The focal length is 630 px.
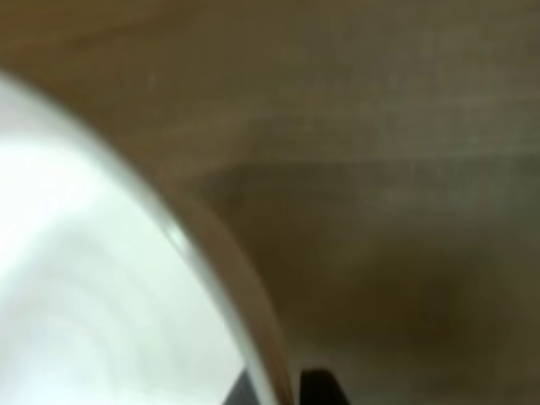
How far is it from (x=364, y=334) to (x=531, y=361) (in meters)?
0.069

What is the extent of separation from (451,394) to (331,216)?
0.090 meters

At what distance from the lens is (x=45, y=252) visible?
0.127 meters

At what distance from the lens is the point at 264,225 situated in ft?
0.948

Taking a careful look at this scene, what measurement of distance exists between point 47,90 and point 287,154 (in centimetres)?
13.2

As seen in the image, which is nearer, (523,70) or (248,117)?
(523,70)

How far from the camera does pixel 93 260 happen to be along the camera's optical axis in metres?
0.125

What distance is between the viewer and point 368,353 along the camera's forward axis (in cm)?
27.5

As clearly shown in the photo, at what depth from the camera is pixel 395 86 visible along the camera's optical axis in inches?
10.87

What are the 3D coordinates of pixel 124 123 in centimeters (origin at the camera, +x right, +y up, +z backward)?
(-7.1, 3.9, -30.9)

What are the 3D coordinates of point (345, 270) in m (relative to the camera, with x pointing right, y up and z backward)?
(0.034, -0.030, -0.279)

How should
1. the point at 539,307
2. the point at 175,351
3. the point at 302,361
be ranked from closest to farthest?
the point at 175,351 → the point at 539,307 → the point at 302,361

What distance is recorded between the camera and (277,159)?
0.289 meters

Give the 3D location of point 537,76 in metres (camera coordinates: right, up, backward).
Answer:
(0.113, 0.053, -0.261)

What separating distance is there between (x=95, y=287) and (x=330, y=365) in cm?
17.3

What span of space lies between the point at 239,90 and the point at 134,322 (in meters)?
0.186

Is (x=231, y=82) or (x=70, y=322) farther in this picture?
(x=231, y=82)

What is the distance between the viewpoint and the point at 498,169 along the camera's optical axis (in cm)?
26.4

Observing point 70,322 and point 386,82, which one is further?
point 386,82

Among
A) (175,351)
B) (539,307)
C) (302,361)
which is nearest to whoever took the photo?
(175,351)

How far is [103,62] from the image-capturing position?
1.030 ft

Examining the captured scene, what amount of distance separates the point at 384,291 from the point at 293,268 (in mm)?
42

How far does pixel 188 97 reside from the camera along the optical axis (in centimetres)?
30.1
